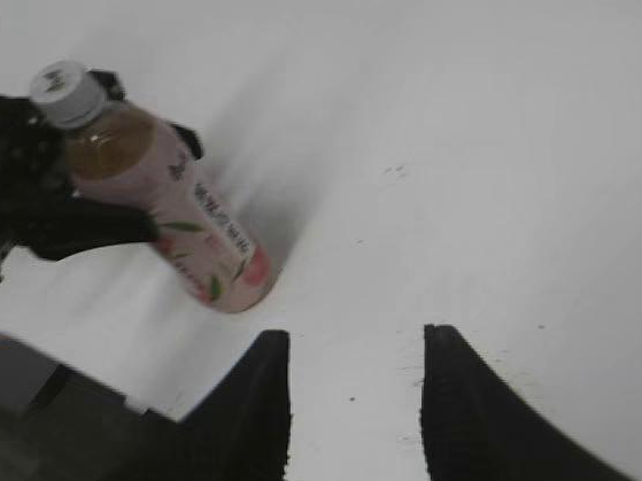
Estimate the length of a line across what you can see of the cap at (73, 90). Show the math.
True size ≈ 3.3 cm
Edges: (43, 112), (95, 75)
Apparent size = √((95 - 43)² + (112 - 75)²) = 64 px
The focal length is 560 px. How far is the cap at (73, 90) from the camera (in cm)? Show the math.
Depth = focal length × true size / apparent size = 560 × 3.3 / 64 = 28.9 cm
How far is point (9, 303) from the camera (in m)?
0.49
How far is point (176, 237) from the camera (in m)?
0.36
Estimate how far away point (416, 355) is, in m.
0.40
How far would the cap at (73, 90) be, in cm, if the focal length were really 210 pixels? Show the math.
Depth = focal length × true size / apparent size = 210 × 3.3 / 64 = 10.8 cm
